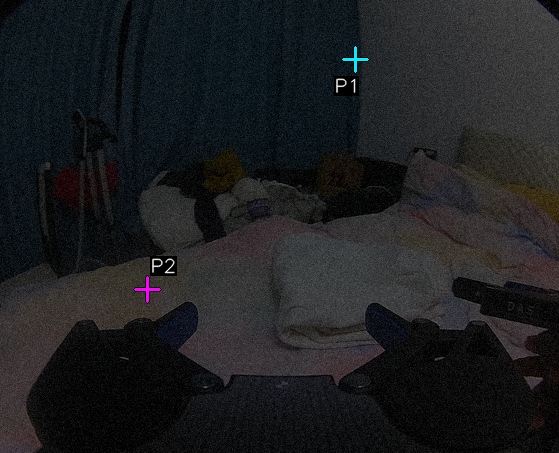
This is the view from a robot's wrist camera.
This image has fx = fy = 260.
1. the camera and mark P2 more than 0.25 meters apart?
yes
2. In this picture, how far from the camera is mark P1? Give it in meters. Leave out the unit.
1.656
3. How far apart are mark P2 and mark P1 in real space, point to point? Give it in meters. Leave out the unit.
2.160
